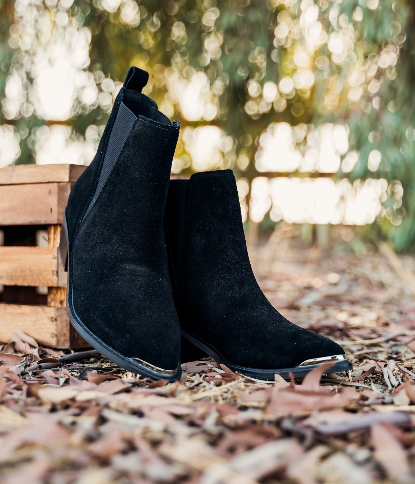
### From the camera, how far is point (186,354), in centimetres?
Around 62 centimetres

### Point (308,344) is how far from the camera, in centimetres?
Around 54 centimetres

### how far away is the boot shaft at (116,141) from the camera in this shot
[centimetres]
Around 59 centimetres

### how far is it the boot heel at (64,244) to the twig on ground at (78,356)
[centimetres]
Around 10 centimetres

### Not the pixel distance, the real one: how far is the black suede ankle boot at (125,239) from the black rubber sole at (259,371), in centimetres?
Around 15 centimetres

